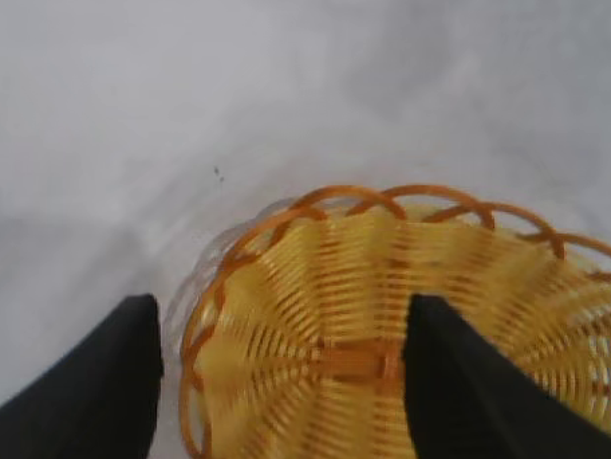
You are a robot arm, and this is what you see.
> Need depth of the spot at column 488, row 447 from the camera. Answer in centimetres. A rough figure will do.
It's about 9 cm away.
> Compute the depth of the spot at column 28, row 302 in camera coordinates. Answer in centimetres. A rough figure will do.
I'd estimate 25 cm.
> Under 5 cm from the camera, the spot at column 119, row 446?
no
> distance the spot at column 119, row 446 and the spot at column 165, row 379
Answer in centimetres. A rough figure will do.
Approximately 17 cm.
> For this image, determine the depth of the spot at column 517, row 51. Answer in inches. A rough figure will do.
Looks like 12 in.
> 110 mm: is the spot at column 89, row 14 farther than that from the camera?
yes
